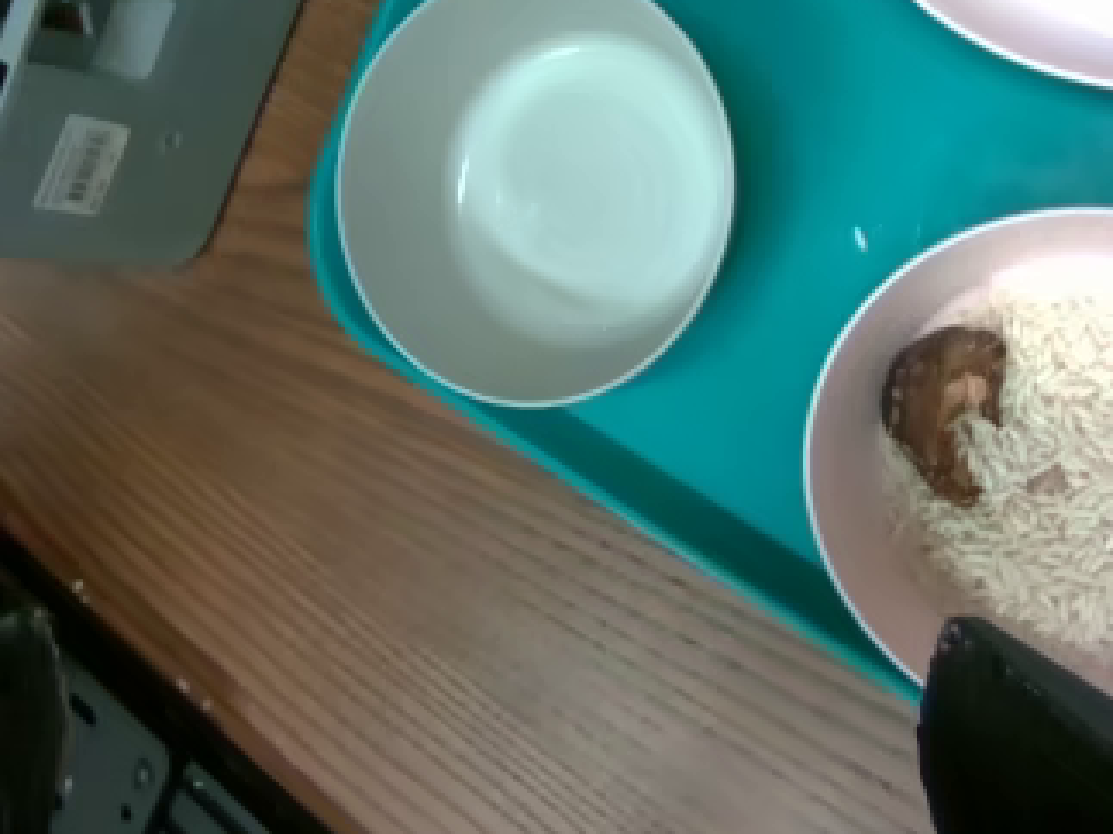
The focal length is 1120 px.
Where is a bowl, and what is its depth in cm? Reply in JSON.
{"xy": [539, 146], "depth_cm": 34.6}
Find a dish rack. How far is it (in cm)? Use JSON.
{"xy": [49, 84], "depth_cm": 33.2}
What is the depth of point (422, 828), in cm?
38.1
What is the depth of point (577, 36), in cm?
33.3
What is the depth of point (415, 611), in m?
0.38
